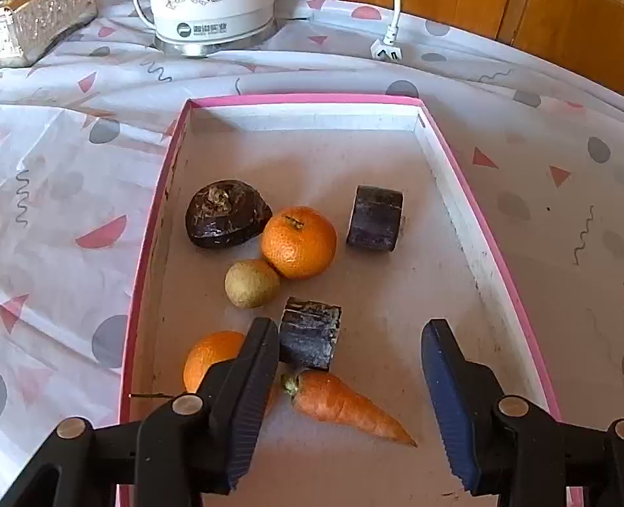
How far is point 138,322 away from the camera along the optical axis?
0.574 feet

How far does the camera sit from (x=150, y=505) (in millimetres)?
53

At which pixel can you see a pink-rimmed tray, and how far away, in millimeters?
(416, 312), 211 millimeters

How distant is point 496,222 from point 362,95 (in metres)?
0.141

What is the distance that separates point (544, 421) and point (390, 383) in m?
0.123

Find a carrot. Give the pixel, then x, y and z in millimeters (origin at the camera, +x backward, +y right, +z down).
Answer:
[348,407], at (-164, 15, 66)

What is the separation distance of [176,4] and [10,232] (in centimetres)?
27.8

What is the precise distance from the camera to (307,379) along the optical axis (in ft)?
0.550

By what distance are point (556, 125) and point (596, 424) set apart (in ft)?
0.953

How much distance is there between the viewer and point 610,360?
0.198 m

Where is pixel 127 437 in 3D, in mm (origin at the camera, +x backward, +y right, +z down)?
(-75, -41, 41)

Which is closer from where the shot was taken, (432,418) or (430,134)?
(432,418)

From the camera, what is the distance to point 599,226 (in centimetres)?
27.4

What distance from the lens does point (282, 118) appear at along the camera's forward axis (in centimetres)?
29.7

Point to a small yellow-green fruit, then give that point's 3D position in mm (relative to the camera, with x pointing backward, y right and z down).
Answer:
(252, 284), at (-194, -29, 15)

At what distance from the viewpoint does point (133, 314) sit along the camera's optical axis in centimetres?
17.3

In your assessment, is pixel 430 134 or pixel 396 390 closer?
pixel 396 390

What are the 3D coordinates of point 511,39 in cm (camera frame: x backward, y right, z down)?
(-41.3, 25.0, -27.1)

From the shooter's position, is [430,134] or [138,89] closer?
[430,134]

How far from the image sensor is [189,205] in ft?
0.749

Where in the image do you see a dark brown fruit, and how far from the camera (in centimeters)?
(225, 214), 21.5 centimeters

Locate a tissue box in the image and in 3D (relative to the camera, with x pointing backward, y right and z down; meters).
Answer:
[35, 16], at (-0.366, -0.375, -0.296)
